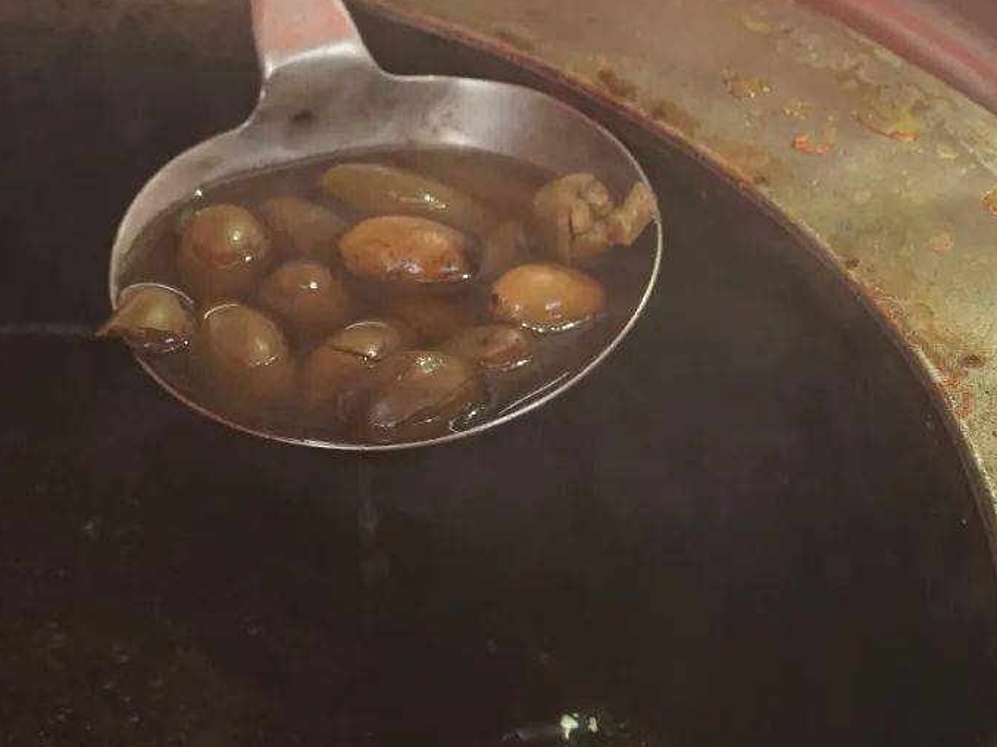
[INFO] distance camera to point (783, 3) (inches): 33.7
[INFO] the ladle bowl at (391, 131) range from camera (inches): 33.0
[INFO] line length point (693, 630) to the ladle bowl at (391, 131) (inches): 5.0
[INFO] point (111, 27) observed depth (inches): 34.5
